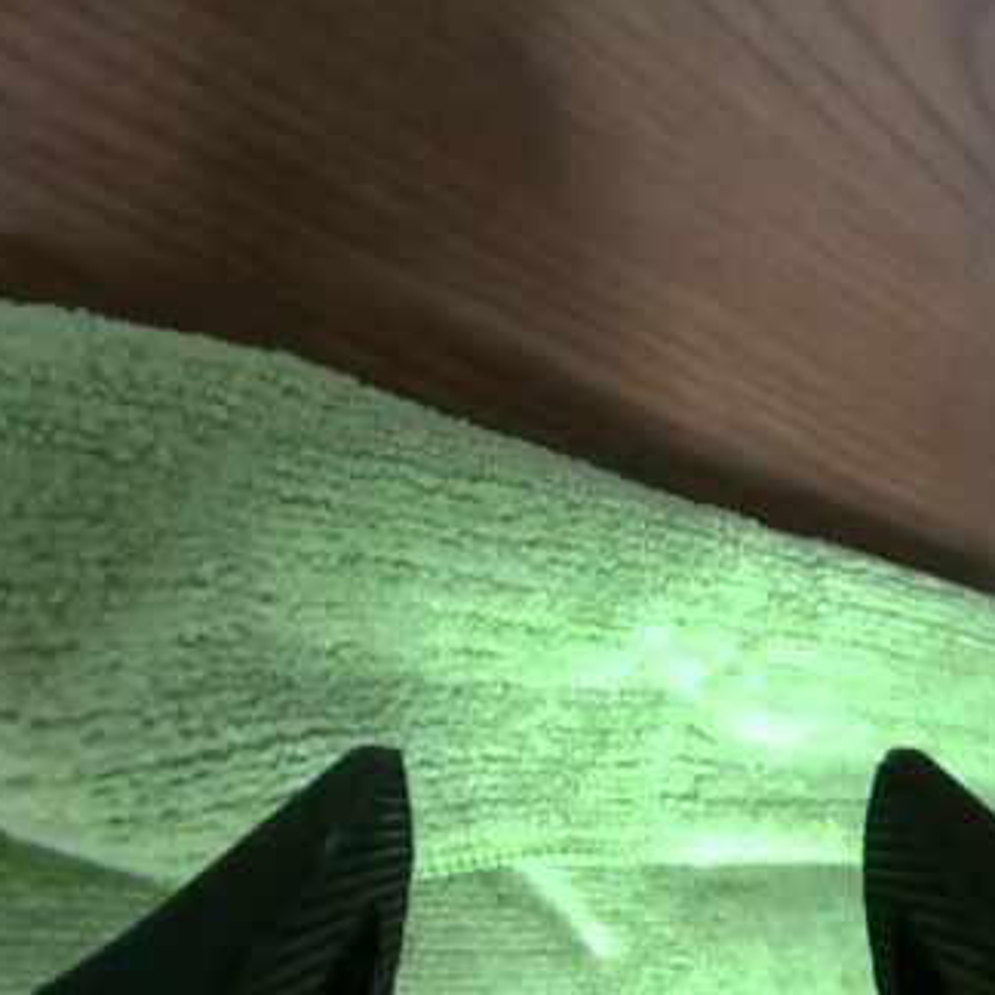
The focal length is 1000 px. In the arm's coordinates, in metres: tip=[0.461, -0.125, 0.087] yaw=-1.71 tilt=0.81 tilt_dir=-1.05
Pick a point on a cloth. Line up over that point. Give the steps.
Cloth: at (152, 566)
Going straight down, the gripper lands at: (319, 664)
Gap right in the image ≈ -0.024 m
Gap up in the image ≈ 0.017 m
Image right, in the arm's axes = (cos(yaw), sin(yaw)) = (cos(-1.71), sin(-1.71)) = (-0.139, -0.990)
Image up, in the arm's axes = (-sin(yaw), cos(yaw)) = (0.990, -0.139)
Move = gap right × image right + gap up × image up = -0.024 × (-0.139, -0.990) + 0.017 × (0.990, -0.139) = (0.020, 0.021) m
New position = tip + move = (0.461, -0.125) + (0.020, 0.021) = (0.481, -0.104) m
Length of the move = √(0.020² + 0.021²) = 0.029 m
Lined up already (within 0.02 m)? 0.029 ≥ 0.02, so no
